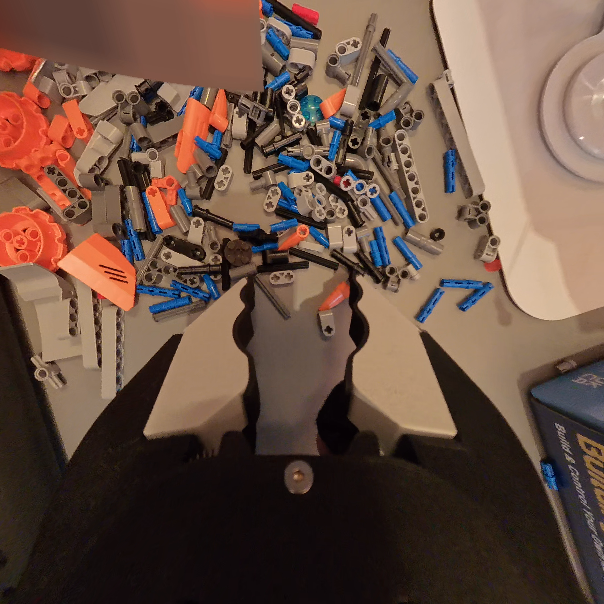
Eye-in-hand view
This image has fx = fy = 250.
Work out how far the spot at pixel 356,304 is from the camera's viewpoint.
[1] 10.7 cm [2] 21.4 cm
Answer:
[1] 10.7 cm
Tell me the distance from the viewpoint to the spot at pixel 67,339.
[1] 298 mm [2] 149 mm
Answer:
[2] 149 mm
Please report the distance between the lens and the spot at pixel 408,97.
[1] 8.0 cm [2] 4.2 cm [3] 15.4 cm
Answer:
[3] 15.4 cm
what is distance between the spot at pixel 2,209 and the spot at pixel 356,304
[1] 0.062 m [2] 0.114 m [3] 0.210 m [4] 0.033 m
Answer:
[3] 0.210 m
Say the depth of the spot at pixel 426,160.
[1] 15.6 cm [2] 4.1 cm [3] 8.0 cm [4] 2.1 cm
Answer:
[1] 15.6 cm
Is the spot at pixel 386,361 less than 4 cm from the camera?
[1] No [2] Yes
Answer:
[1] No
